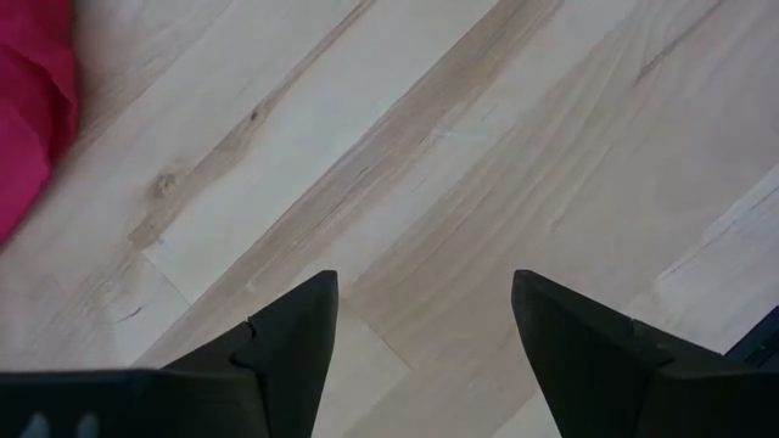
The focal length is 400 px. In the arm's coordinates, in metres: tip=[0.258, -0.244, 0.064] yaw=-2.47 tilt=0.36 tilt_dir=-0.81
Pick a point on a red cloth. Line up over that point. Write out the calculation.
Red cloth: pixel (39, 104)
Where the gripper would land: (420, 264)
Error right in the image ≈ -0.171 m
Error up in the image ≈ 0.074 m
Image right, in the arm's axes = (cos(yaw), sin(yaw)) = (cos(-2.47), sin(-2.47)) = (-0.783, -0.622)
Image up, in the arm's axes = (-sin(yaw), cos(yaw)) = (0.622, -0.783)
Move = error right · image right + error up · image up = -0.171 · (-0.783, -0.622) + 0.074 · (0.622, -0.783) = (0.180, 0.048) m
Goal = tip + move = (0.258, -0.244) + (0.180, 0.048) = (0.438, -0.196) m
Distance to move = √(0.180² + 0.048²) = 0.186 m
Lined up already (within 0.02 m)? 0.186 ≥ 0.02, so no
